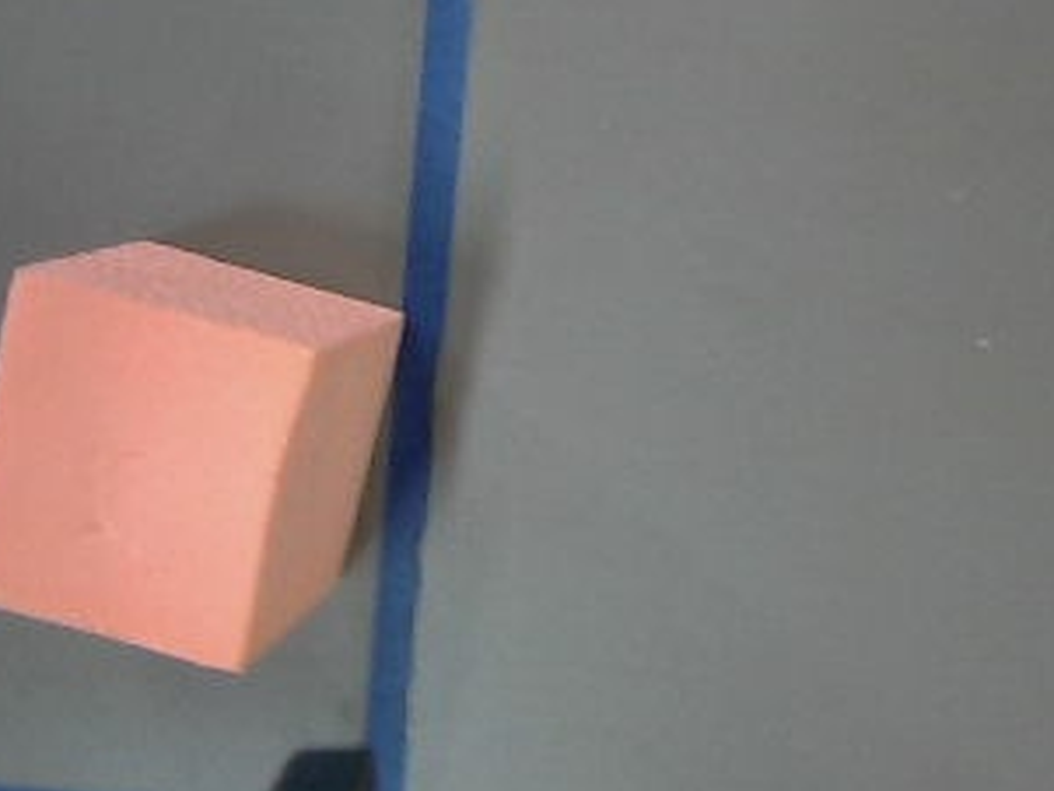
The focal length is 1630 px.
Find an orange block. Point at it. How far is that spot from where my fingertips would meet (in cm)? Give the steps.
Where the fingertips would meet: at (863, 776), depth ≈ 16.0 cm
Orange block: at (169, 453), depth ≈ 29.3 cm
Ahead = object depth - fingertip depth = 29.3 - 16.0 = 13.3 cm
Right of the fingertips ≈ -11.5 cm
Down from the fingertips ≈ -1.0 cm
Distance = √(ahead² + right² + down²) = √(13.3² + (-11.5)² + (-1.0)²) = 17.6 cm
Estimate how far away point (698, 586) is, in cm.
35.5
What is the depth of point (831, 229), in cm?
34.8
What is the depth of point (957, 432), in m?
0.35
